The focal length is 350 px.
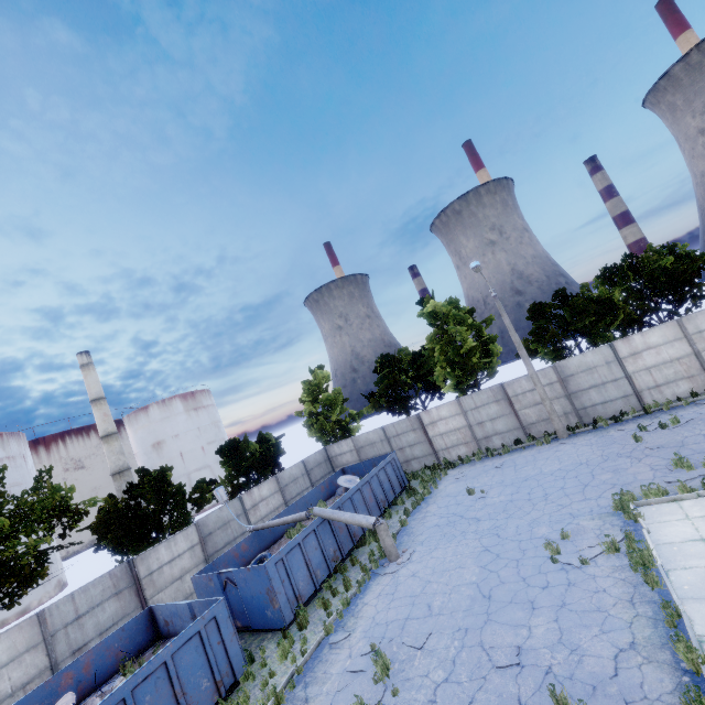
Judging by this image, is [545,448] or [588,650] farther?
[545,448]

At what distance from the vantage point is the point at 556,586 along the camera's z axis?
8.80 m

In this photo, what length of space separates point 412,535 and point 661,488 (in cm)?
884

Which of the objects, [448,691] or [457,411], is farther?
[457,411]

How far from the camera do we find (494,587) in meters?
9.72

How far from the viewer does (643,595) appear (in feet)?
24.7

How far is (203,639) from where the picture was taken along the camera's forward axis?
974 centimetres

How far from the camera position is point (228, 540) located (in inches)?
739

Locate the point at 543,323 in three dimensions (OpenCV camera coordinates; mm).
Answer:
(12801, -1955, 23609)

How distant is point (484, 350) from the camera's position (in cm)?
2309

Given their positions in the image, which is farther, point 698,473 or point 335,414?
point 335,414

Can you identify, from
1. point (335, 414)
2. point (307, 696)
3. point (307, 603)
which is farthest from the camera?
point (335, 414)

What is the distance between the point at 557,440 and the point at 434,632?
1370 cm

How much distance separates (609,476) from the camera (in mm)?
13000

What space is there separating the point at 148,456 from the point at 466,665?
53865 millimetres

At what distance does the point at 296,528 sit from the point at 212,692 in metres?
7.85

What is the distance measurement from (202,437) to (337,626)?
4739 cm

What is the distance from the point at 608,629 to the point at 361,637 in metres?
6.20

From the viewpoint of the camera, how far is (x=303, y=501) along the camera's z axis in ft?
66.3

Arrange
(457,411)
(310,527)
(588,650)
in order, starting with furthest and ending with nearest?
(457,411)
(310,527)
(588,650)

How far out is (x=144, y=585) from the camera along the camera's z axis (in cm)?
1493

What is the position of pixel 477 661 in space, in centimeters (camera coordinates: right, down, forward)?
(271, 670, 765)

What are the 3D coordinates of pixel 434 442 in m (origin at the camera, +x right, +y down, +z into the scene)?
(5.51, 6.02, 23.66)
